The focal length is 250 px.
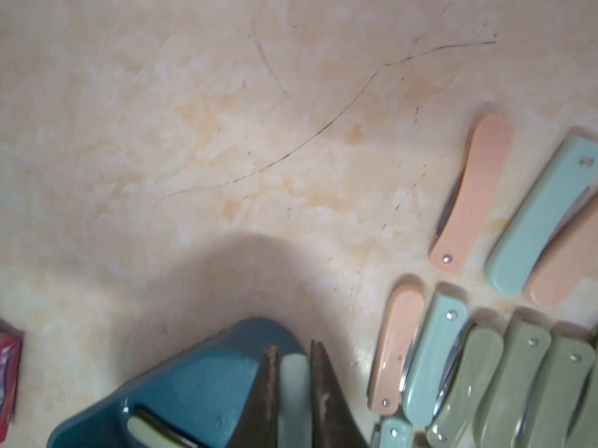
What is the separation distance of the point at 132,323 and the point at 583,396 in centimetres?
36.6

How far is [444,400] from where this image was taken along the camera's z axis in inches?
7.47

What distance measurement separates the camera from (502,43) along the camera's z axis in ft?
0.516

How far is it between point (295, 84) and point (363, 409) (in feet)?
0.814

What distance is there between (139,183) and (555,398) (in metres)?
0.354

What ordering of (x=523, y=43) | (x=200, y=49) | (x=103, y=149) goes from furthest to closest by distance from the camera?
(x=103, y=149), (x=200, y=49), (x=523, y=43)

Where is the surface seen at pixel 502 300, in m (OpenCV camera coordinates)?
(0.141, 0.049, 0.177)

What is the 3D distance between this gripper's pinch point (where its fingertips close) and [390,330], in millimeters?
120

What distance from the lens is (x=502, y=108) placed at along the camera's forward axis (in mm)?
162

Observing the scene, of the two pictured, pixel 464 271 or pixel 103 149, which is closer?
pixel 464 271

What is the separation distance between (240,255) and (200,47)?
16.3cm

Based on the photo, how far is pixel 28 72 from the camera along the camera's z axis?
0.800ft

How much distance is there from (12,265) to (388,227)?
1.349 feet

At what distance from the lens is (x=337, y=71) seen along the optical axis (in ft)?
0.593

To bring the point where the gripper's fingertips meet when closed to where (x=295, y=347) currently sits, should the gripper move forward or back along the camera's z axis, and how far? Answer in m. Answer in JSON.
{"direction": "forward", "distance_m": 0.113}

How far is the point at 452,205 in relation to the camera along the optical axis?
17.3 centimetres

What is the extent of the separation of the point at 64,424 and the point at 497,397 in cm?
34.2

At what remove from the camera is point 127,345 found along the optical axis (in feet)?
0.855

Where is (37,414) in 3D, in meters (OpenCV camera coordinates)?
(-0.322, 0.219, 0.307)

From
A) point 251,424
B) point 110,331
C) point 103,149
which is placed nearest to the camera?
point 251,424

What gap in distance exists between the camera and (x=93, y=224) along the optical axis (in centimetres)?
25.0

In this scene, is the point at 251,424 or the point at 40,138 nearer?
the point at 251,424

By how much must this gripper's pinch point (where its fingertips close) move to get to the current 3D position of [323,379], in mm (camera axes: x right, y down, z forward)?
(8, -6, -21)

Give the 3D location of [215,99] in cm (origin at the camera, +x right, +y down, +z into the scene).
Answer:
(-6.9, -9.5, 20.4)

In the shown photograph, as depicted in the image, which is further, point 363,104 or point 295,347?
point 295,347

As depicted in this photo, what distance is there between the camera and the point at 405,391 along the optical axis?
195mm

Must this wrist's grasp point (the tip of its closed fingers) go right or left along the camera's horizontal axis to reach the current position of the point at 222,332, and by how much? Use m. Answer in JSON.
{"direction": "left", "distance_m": 0.069}
